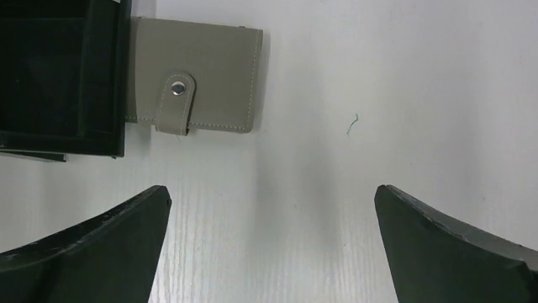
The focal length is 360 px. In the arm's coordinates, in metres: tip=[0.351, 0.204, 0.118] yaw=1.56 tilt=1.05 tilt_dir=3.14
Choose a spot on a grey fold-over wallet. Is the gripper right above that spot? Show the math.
Grey fold-over wallet: pixel (193, 69)
Going straight down, the gripper lands at: (275, 200)
Gap right in the picture ≈ -0.055 m
Gap up in the picture ≈ 0.088 m
Picture right, in the arm's axes = (cos(yaw), sin(yaw)) = (cos(1.56), sin(1.56)) = (0.011, 1.000)
Picture up, in the arm's axes = (-sin(yaw), cos(yaw)) = (-1.000, 0.011)
Move = gap right · picture right + gap up · picture up = -0.055 · (0.011, 1.000) + 0.088 · (-1.000, 0.011) = (-0.089, -0.054) m
Target = tip + move = (0.351, 0.204) + (-0.089, -0.054) = (0.262, 0.150) m
Distance to move = √((-0.089)² + (-0.054)²) = 0.104 m
Lined up (within 0.02 m)? 0.104 ≥ 0.02, so no
